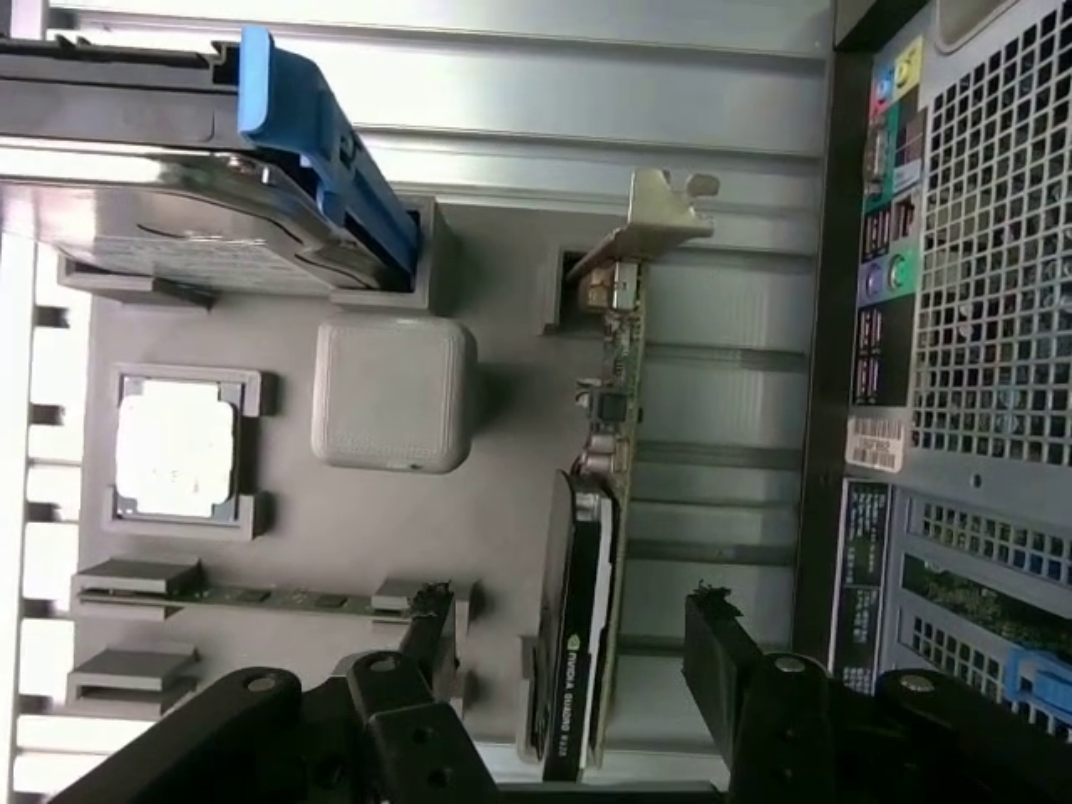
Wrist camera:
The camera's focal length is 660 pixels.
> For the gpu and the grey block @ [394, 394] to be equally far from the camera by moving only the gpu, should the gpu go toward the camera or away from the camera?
toward the camera
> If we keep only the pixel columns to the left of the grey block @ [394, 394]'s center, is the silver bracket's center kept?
no
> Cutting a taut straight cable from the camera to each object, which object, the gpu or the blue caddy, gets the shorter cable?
the blue caddy
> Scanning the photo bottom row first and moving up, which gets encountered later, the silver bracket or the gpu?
the silver bracket
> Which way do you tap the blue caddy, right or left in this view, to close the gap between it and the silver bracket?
right
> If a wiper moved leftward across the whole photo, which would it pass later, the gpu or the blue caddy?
the blue caddy
